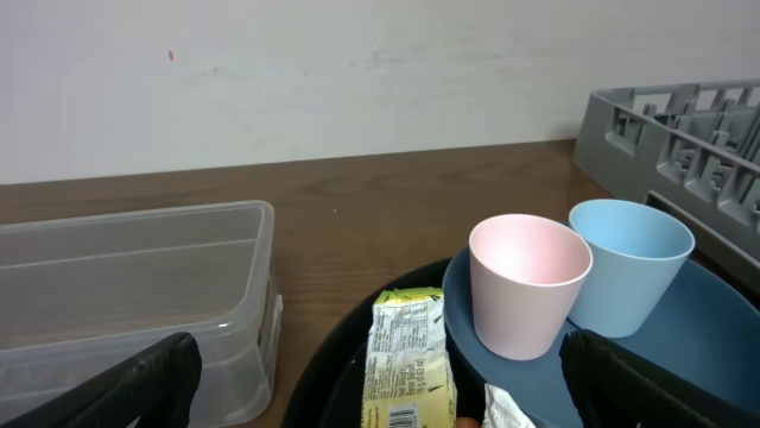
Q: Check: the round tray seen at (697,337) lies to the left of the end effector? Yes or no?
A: no
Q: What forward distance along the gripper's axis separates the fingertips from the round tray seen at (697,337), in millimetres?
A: about 132 millimetres
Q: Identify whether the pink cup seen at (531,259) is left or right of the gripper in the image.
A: right
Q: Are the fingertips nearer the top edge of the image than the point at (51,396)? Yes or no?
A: yes
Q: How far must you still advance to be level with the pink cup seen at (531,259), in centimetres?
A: about 17.1 centimetres
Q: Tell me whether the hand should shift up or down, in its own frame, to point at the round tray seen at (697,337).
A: down
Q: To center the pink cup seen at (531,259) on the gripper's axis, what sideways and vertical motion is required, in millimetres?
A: right: 110 millimetres; down: 83 millimetres
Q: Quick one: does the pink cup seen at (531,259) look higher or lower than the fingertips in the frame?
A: higher
